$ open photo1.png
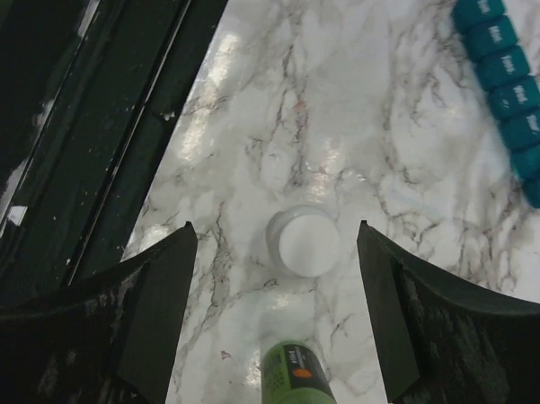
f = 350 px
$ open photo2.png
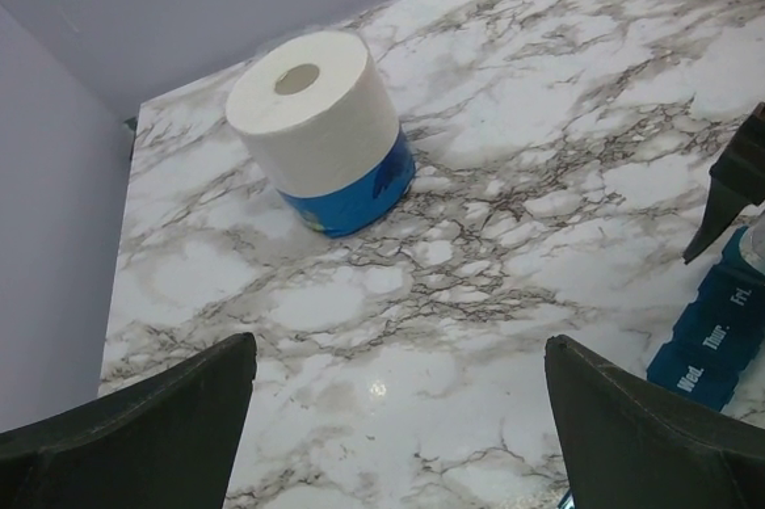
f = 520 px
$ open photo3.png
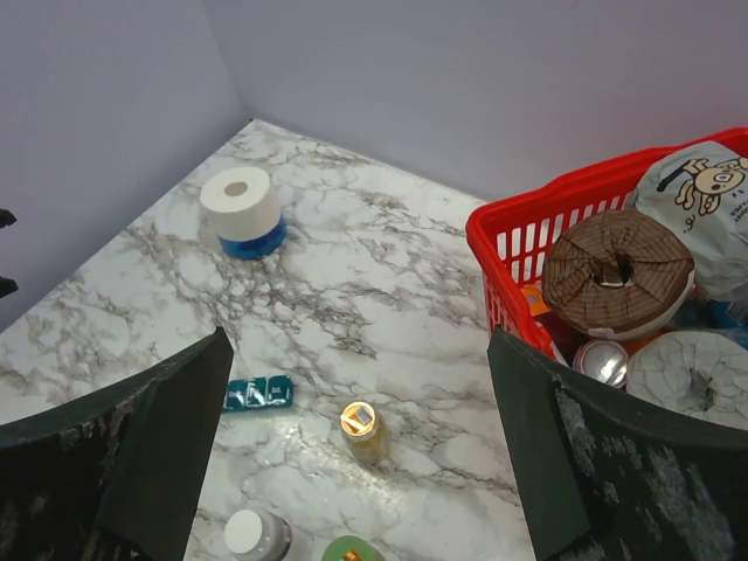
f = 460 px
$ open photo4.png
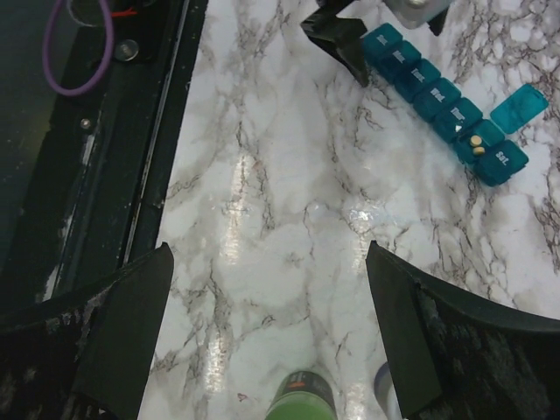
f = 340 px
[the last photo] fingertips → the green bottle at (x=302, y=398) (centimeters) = 11.5
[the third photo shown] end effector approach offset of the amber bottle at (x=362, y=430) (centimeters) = 10.9
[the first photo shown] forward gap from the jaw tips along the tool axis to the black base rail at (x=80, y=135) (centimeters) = 14.3
